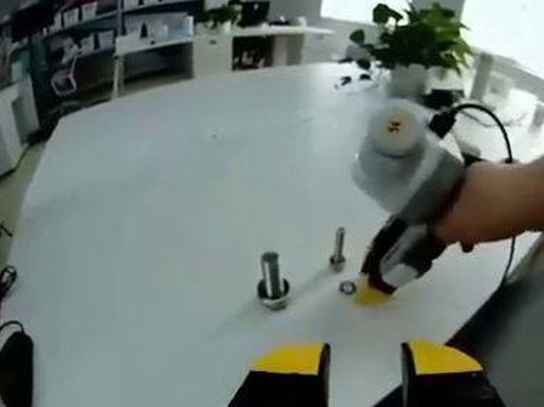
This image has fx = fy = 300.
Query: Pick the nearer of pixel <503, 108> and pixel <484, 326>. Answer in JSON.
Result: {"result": "pixel <484, 326>"}
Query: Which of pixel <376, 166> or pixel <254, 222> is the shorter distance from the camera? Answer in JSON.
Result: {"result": "pixel <376, 166>"}
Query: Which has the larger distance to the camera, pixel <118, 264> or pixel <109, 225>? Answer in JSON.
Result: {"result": "pixel <109, 225>"}
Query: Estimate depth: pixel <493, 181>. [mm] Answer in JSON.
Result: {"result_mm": 170}
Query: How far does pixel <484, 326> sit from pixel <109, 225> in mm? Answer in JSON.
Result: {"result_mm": 552}
